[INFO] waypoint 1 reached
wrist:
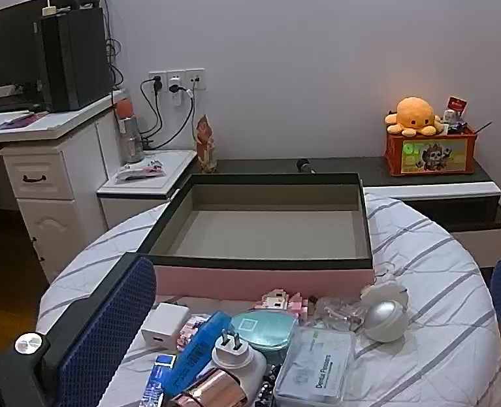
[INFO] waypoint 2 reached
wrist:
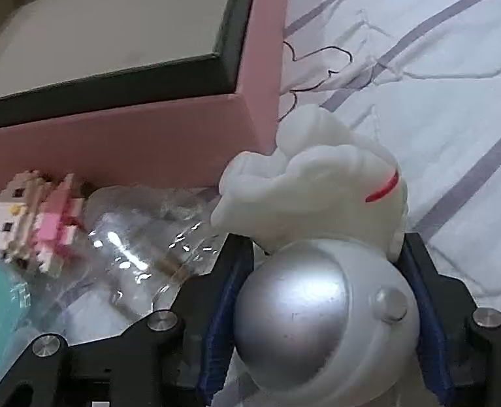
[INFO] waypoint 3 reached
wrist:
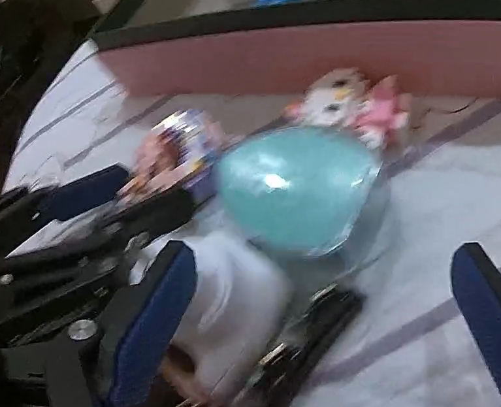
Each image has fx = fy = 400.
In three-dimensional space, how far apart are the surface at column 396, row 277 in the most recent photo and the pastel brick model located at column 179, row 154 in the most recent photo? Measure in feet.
0.4
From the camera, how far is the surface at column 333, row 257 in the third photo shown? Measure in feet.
0.5
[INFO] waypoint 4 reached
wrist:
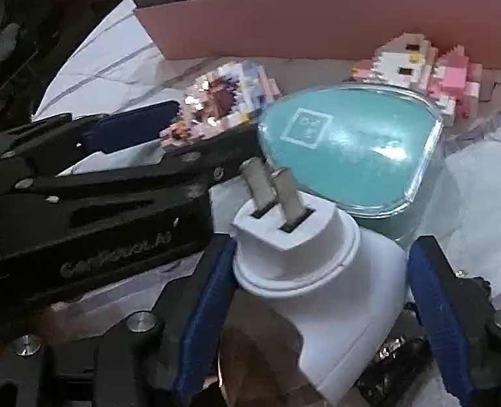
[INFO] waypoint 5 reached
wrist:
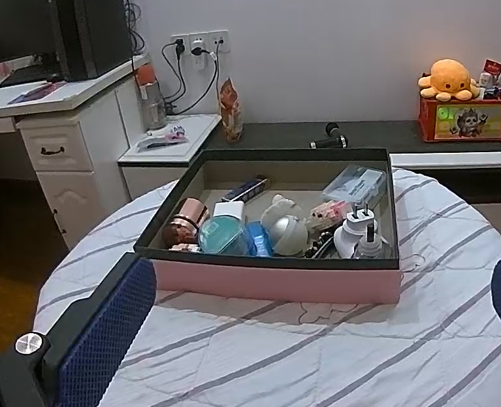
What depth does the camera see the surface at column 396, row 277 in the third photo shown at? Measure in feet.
0.5
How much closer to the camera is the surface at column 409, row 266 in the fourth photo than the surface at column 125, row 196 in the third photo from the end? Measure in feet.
0.4
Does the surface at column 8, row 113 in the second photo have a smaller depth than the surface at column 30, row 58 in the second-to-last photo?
Yes.
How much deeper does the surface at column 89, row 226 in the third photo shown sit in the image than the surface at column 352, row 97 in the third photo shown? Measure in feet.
0.2
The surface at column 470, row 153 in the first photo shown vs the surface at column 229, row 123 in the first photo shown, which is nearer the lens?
surface at column 470, row 153 in the first photo shown
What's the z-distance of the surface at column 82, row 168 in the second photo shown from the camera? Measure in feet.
0.5
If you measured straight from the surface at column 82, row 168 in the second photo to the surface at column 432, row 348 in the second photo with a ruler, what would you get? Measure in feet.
0.5
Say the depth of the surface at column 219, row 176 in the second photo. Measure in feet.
0.5
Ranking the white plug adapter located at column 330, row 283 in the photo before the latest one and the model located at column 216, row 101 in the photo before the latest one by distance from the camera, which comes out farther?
model
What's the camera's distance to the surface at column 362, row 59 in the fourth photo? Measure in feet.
0.6
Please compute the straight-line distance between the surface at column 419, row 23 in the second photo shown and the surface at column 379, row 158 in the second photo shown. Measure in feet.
0.4
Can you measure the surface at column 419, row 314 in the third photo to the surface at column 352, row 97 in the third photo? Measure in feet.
0.3
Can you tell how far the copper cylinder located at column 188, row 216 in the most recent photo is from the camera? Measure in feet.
1.6
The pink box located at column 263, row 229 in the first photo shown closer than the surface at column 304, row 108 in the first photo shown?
Yes.
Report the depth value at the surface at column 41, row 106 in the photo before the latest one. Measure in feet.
1.0
